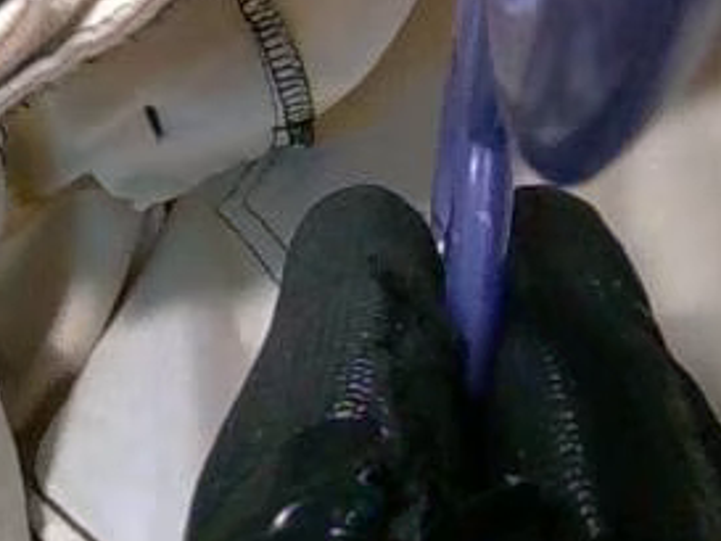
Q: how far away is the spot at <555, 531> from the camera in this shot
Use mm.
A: 62 mm.
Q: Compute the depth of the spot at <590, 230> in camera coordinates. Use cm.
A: 8 cm.
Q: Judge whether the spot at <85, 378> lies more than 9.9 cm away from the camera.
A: Yes.
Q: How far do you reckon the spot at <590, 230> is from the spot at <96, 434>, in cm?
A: 16 cm.
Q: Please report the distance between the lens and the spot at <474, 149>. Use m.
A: 0.08 m.
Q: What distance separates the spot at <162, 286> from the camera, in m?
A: 0.23 m.
